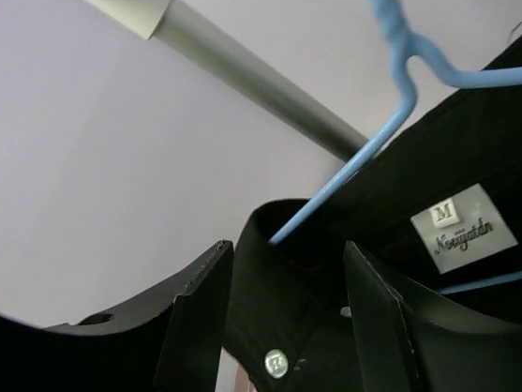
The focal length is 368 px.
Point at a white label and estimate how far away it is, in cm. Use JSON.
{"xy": [461, 228], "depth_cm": 13.8}
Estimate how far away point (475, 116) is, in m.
0.123
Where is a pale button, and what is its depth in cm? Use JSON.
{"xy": [276, 363], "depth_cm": 15.6}
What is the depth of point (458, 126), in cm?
12.7
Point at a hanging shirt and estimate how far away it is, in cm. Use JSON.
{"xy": [296, 292], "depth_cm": 15.3}
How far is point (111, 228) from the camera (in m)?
0.681
